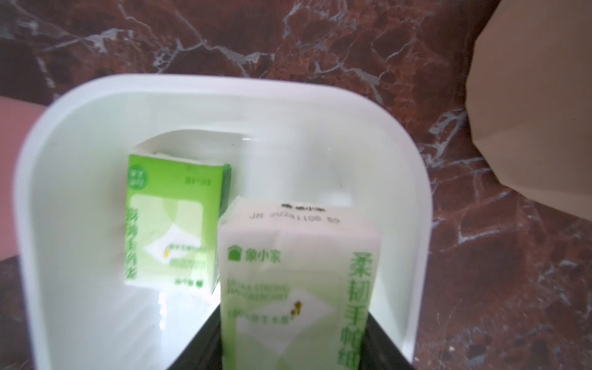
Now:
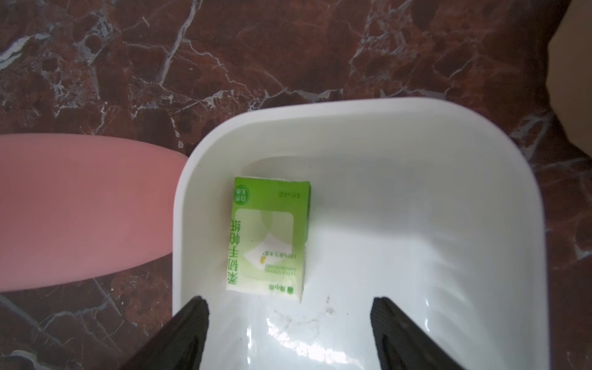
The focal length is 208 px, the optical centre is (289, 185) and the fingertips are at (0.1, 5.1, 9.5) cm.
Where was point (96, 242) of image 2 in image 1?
out of view
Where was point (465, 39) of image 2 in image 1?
[406, 18]
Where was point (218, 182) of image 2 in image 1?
[102, 160]
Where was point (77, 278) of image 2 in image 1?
out of view
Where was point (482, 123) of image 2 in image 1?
[392, 125]
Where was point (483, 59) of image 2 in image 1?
[418, 45]
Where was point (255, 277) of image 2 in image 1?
[159, 272]
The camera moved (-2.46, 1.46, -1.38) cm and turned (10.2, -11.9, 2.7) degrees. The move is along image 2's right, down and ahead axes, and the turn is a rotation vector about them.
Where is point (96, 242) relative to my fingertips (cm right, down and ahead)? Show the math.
In image 1: out of view, so can't triangulate
Depth ≈ 9.6 cm
Right of the camera ≈ -8.9 cm
Down from the camera ≈ 2.4 cm
Offset = (right, down, depth) - fingertips = (-8.9, 2.4, 9.6) - (0.1, 5.1, 9.5) = (-9.0, -2.7, 0.1) cm
Between the fingers? no
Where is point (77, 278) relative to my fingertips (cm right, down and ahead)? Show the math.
In image 1: out of view, so can't triangulate
Depth ≈ 10.4 cm
Right of the camera ≈ -10.6 cm
Down from the camera ≈ 4.3 cm
Offset = (right, down, depth) - fingertips = (-10.6, 4.3, 10.4) - (0.1, 5.1, 9.5) = (-10.7, -0.8, 0.9) cm
Between the fingers? no
